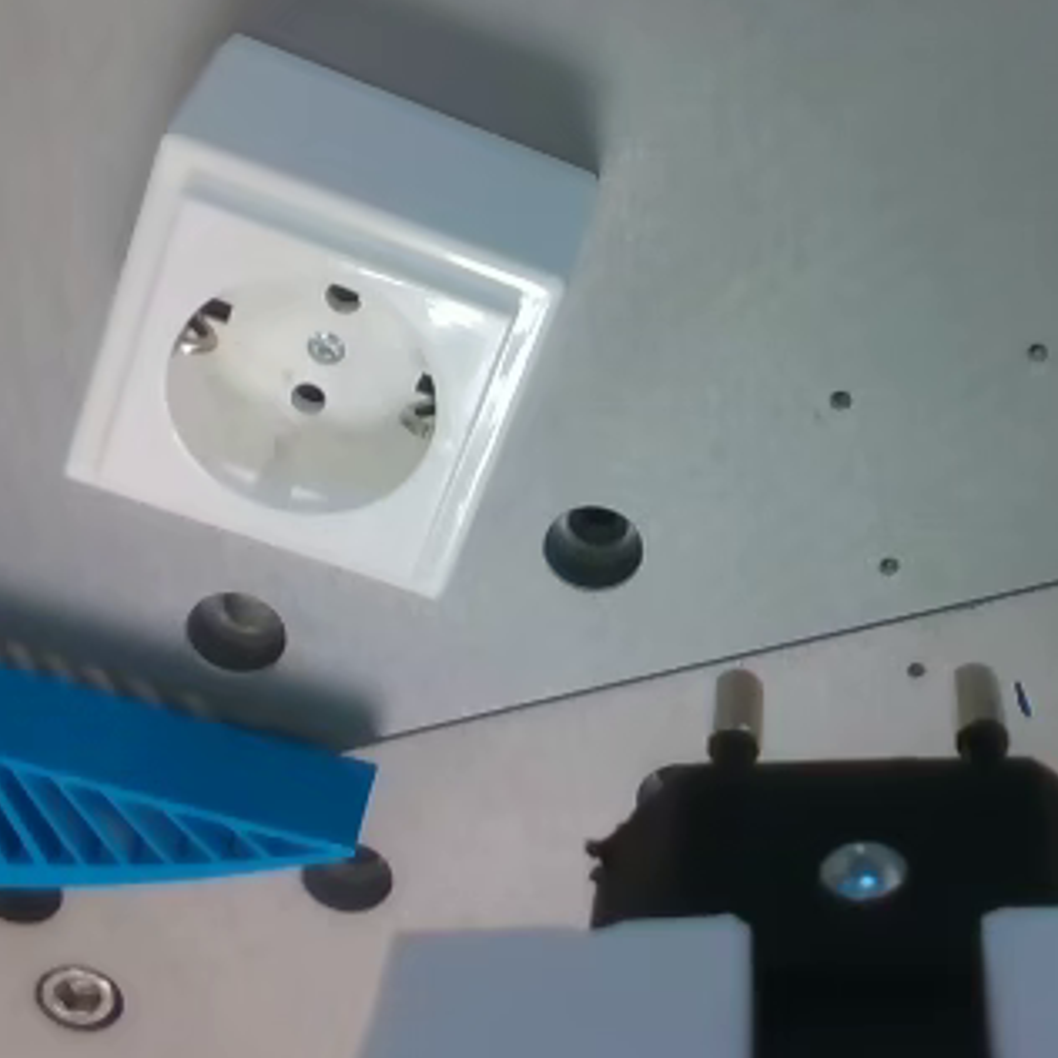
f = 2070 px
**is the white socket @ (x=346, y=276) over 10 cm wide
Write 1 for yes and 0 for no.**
0

